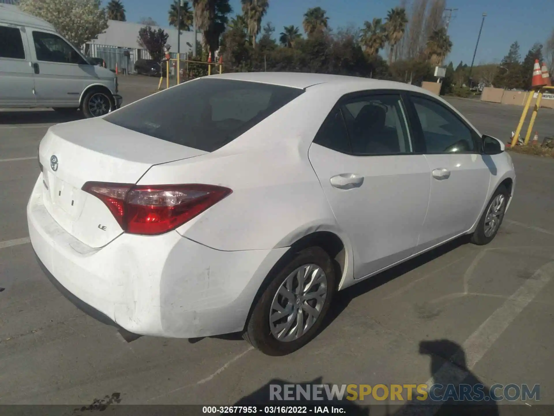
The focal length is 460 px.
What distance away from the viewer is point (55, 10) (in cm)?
2364

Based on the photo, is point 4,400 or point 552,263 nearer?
point 4,400

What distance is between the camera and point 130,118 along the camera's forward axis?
10.3 feet

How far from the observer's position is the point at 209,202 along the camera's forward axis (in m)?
2.25

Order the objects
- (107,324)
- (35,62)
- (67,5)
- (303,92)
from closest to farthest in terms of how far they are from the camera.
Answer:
(107,324), (303,92), (35,62), (67,5)

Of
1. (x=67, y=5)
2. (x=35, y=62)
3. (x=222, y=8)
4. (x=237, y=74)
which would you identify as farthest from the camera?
(x=222, y=8)

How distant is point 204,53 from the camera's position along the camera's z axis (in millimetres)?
28562

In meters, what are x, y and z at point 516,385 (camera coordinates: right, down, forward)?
(1.46, 1.08, 2.84)

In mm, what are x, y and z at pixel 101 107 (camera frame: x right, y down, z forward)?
(-4312, -2478, 11445)

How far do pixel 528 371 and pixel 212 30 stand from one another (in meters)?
36.7

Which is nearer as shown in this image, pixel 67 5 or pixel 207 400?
pixel 207 400

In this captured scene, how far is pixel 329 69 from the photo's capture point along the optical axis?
4344cm

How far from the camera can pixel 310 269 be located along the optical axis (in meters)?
2.81

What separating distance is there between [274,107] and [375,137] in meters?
0.87

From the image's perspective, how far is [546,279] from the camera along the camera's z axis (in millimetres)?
4348

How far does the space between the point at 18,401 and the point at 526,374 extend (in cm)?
297

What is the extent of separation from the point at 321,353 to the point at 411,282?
1.44 metres

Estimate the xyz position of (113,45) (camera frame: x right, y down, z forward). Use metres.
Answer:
(-16.82, -16.73, 47.88)

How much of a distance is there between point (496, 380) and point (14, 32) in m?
10.7

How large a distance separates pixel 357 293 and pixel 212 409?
1.71 metres

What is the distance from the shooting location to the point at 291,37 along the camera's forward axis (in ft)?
188

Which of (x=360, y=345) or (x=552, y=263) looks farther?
(x=552, y=263)

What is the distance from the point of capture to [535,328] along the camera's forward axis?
3.48 metres
